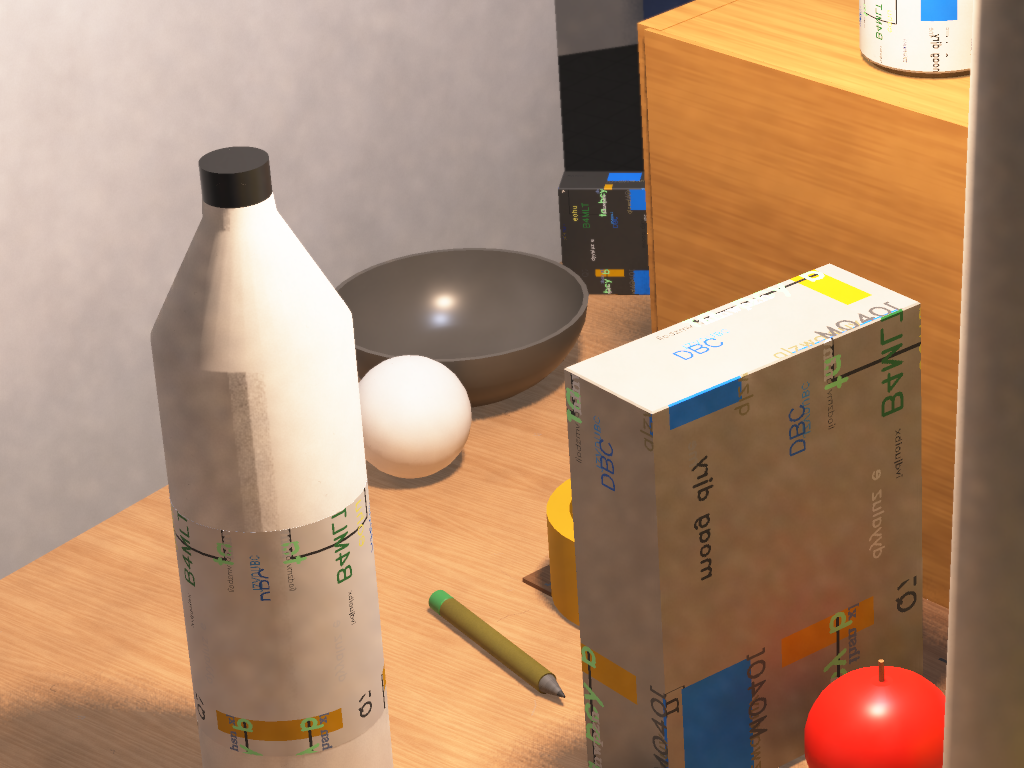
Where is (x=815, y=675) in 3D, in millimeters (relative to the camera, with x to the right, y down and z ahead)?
(139, 133, 1494)

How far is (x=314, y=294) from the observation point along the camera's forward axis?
1.397 metres

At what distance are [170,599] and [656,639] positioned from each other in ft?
1.137

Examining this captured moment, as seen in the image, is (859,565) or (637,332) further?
(637,332)

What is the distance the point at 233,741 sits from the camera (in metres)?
1.470

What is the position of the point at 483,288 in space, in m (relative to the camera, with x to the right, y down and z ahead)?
(-0.017, -0.056, 1.929)

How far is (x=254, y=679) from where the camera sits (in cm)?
144.9

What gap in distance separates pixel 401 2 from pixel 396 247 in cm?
16.1

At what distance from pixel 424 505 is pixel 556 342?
0.430ft

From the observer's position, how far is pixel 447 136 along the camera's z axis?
2119 mm

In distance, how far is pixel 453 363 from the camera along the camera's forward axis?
1794mm

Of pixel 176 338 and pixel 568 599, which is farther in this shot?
pixel 568 599

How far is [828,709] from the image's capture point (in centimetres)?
143.9

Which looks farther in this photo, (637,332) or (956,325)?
(637,332)

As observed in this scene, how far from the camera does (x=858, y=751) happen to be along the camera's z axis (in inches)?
56.05

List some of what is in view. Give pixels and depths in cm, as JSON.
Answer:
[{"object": "ball", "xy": [413, 416], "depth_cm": 174.1}, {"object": "bowl", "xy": [469, 316], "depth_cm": 192.6}]

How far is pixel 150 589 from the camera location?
1689 mm

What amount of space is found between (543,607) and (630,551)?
0.763 feet
